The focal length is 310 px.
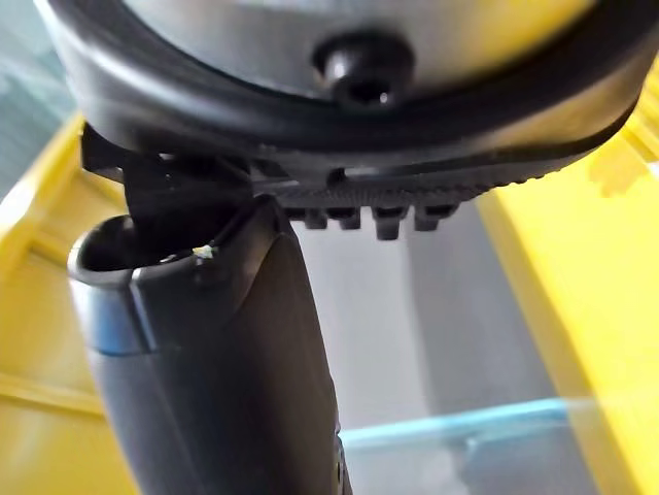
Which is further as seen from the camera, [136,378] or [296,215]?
[296,215]

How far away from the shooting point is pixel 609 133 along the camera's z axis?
0.067 m

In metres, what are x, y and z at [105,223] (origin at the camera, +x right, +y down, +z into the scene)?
(-0.053, -0.007, 0.072)

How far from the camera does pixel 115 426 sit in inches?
2.66

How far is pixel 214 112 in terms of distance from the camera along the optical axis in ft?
0.188

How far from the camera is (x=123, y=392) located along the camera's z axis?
0.063 meters

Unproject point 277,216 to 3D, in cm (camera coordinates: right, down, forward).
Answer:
(-1.4, -0.9, 7.5)

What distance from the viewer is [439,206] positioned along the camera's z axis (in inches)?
3.50

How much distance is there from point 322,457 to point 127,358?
2.06 inches

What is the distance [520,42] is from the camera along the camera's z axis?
0.053 meters

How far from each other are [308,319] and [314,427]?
27mm

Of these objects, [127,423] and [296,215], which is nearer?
[127,423]

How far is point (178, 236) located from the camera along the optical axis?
70mm

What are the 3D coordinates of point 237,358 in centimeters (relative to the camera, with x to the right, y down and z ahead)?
(-1.9, 2.0, 6.0)

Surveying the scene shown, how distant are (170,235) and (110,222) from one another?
0.053ft

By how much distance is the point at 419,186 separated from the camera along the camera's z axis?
0.075 metres

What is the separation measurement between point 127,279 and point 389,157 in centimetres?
5.4

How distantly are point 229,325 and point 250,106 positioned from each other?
4.1cm

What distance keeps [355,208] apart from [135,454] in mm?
79

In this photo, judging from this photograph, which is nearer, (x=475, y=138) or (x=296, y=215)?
(x=475, y=138)

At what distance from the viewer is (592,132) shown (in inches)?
2.56
